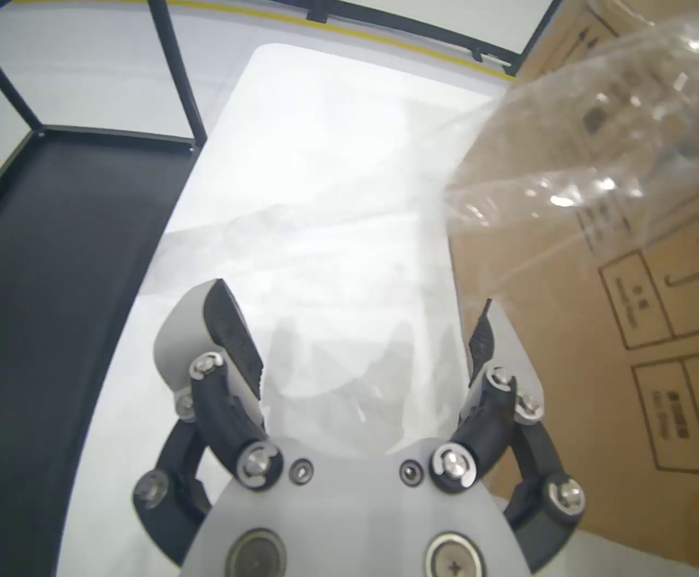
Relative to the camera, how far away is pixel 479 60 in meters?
1.786

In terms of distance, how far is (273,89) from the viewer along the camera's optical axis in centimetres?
27.0

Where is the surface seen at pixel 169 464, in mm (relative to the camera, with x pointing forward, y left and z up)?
(69, 52, -49)

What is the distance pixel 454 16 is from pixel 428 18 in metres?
0.171

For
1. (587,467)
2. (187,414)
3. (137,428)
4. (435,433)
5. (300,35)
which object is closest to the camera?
(187,414)

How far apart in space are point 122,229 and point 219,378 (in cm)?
51.6

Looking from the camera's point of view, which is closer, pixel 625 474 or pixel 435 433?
pixel 625 474

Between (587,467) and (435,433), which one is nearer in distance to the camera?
(587,467)

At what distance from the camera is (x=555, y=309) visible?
0.137 m

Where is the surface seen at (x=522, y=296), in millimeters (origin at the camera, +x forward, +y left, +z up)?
(160, -103, -5)

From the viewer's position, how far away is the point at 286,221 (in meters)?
0.209

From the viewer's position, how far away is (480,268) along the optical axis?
19.9 cm

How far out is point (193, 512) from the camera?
0.202 ft

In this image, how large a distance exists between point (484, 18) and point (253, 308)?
2.487 meters

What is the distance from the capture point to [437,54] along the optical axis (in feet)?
5.632

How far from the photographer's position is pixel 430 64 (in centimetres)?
163.7

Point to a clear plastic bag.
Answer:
(337,262)

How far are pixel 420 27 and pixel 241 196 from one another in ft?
7.634
